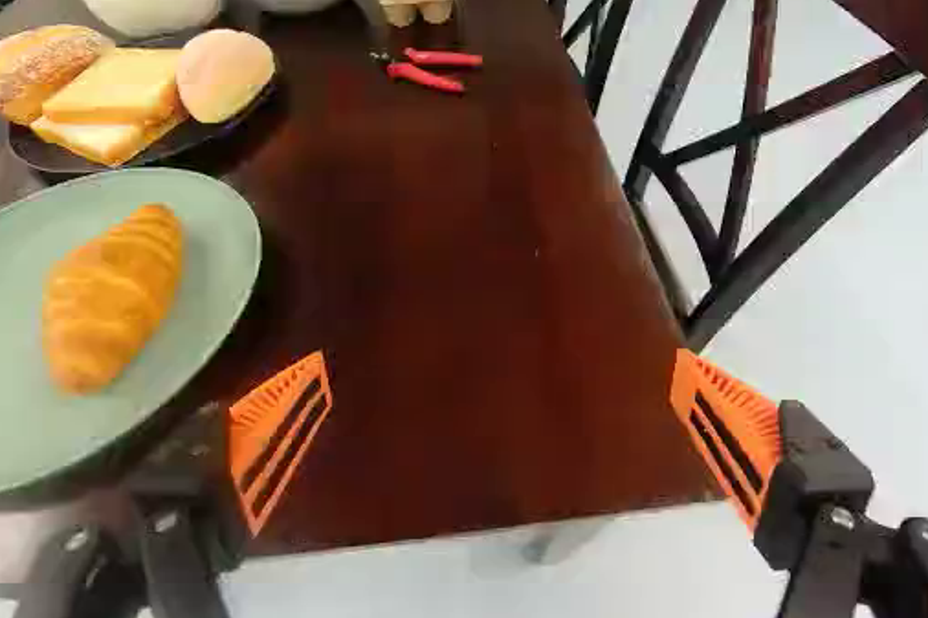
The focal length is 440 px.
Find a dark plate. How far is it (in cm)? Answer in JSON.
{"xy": [193, 138], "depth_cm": 39.0}
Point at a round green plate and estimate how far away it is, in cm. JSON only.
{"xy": [204, 354], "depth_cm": 25.5}
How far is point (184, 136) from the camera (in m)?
0.393
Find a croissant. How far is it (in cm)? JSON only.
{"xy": [112, 303], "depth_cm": 25.6}
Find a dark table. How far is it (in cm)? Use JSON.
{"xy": [444, 263], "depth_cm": 31.8}
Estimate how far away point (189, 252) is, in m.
0.311
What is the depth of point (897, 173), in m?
1.445
